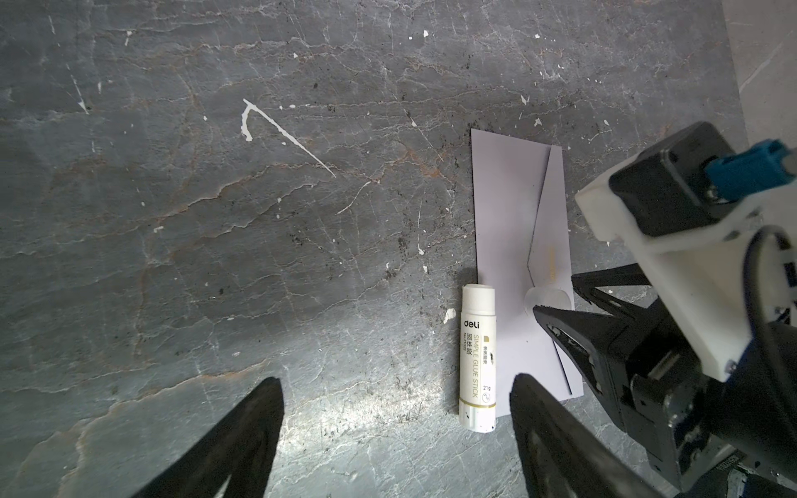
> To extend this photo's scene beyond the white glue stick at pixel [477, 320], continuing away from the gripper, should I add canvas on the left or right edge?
right
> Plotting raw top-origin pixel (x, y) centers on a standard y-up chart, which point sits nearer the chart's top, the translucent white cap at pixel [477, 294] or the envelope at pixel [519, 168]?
the translucent white cap
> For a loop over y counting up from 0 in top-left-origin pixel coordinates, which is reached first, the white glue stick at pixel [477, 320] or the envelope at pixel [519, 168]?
the envelope
